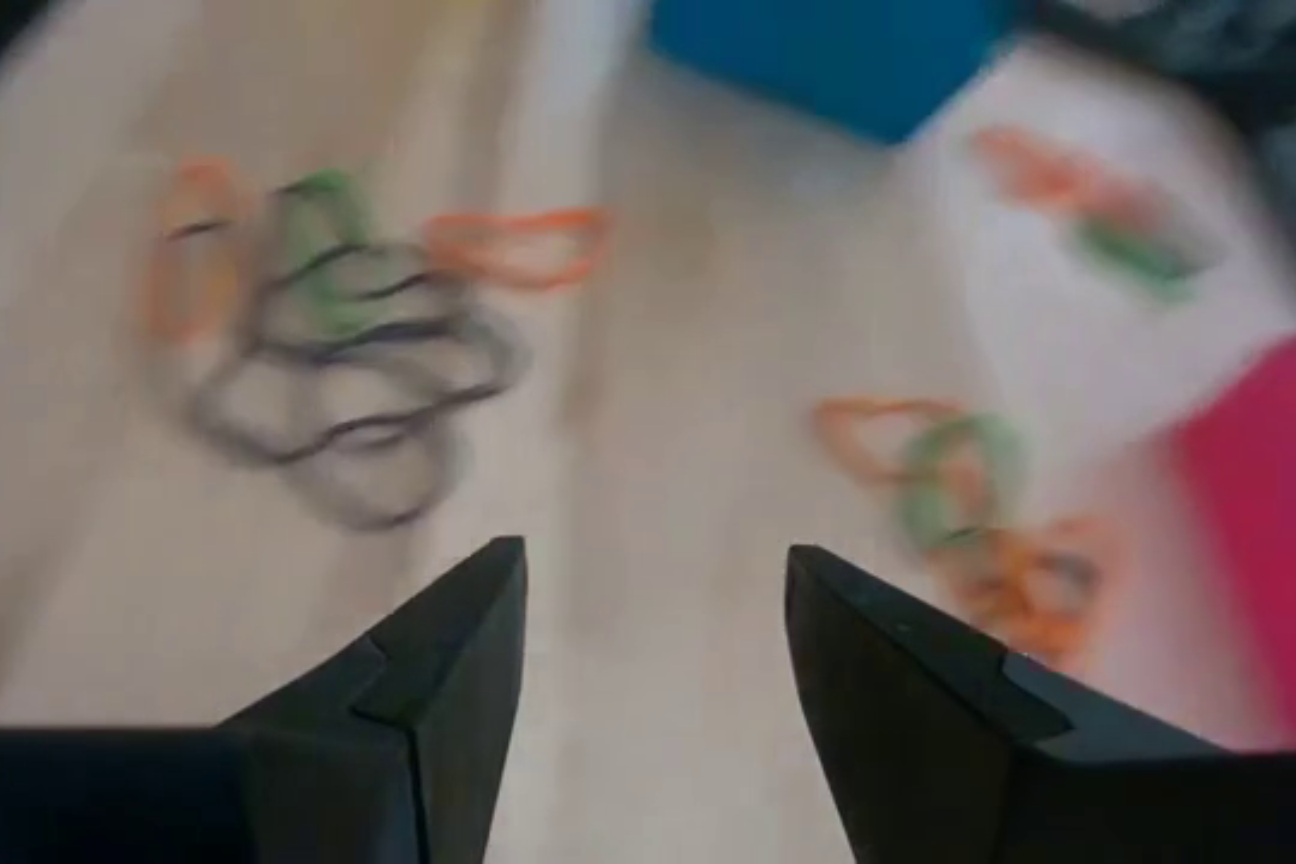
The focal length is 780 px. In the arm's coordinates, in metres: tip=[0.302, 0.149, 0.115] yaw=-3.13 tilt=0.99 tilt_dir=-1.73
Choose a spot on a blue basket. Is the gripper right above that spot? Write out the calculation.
Blue basket: at (865, 61)
Where the gripper would land: (516, 762)
Error right in the image ≈ 0.160 m
Error up in the image ≈ 0.347 m
Image right, in the arm's axes = (cos(yaw), sin(yaw)) = (cos(-3.13), sin(-3.13)) = (-1.000, -0.012)
Image up, in the arm's axes = (-sin(yaw), cos(yaw)) = (0.012, -1.000)
Move = error right × image right + error up × image up = 0.160 × (-1.000, -0.012) + 0.347 × (0.012, -1.000) = (-0.156, -0.349) m
Target = tip + move = (0.302, 0.149) + (-0.156, -0.349) = (0.146, -0.200) m
Distance to move = √((-0.156)² + (-0.349)²) = 0.382 m
Lined up (within 0.02 m)? 0.382 ≥ 0.02, so no
